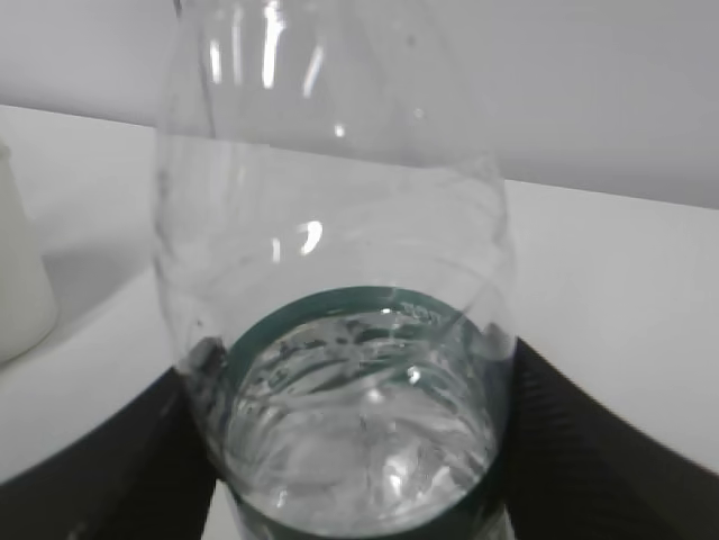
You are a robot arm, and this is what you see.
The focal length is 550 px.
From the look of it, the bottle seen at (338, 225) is 33.3 cm from the camera.
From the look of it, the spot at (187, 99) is 48.9 cm from the camera.
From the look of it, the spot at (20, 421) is 22.3 cm from the camera.
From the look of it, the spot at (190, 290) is 29.1 cm from the camera.
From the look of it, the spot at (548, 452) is 8.7 cm from the camera.
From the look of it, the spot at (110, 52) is 51.0 cm from the camera.
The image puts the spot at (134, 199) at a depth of 39.0 cm.
